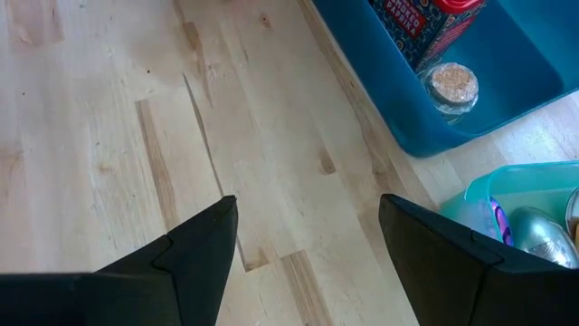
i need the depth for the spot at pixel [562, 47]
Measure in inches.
Around 10.1 inches.

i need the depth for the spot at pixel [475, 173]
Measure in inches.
Around 9.0 inches.

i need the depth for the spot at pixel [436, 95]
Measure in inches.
Around 7.2 inches.

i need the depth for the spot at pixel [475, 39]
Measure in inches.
Around 10.7 inches.

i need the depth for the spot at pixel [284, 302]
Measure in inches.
Around 7.7 inches.

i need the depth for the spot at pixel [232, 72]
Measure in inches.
Around 9.9 inches.

